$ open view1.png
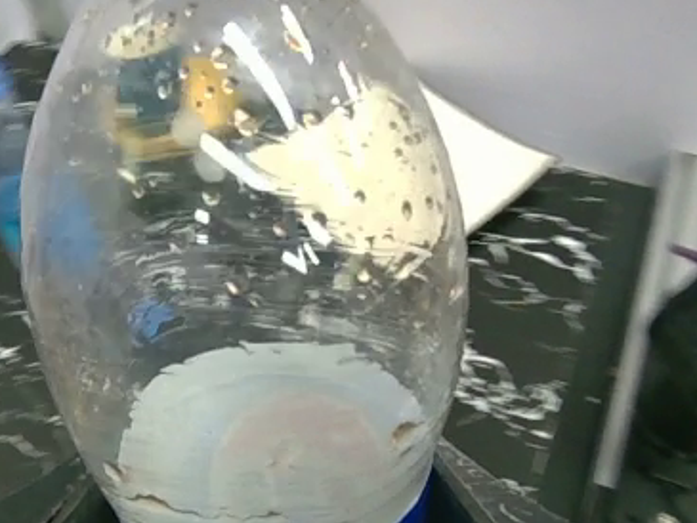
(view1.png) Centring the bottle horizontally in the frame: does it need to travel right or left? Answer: right
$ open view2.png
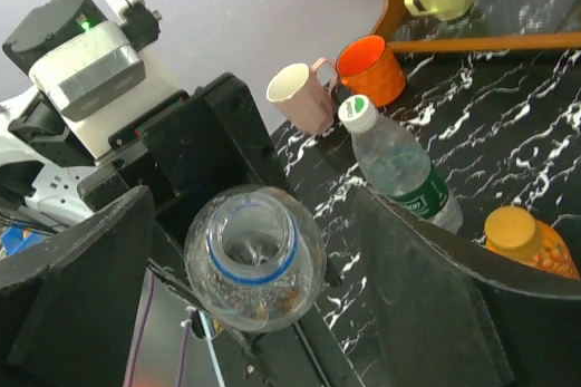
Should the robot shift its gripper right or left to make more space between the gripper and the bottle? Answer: left
